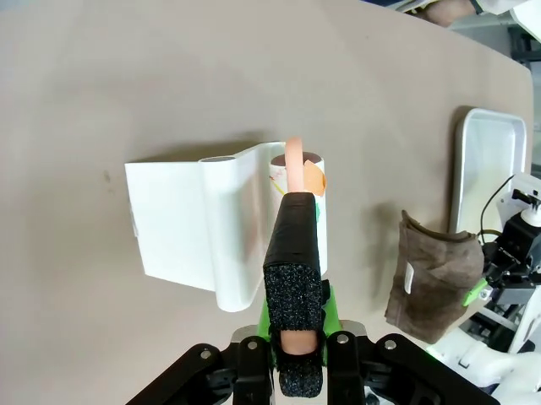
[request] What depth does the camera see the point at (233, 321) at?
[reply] 32.3 centimetres
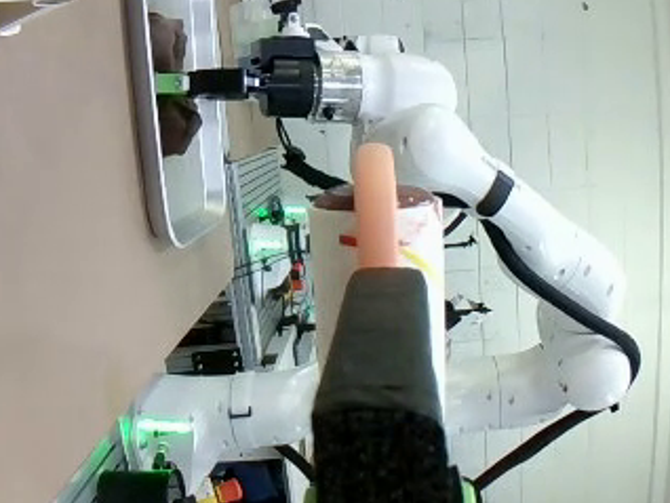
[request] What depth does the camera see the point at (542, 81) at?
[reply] 377.8 centimetres
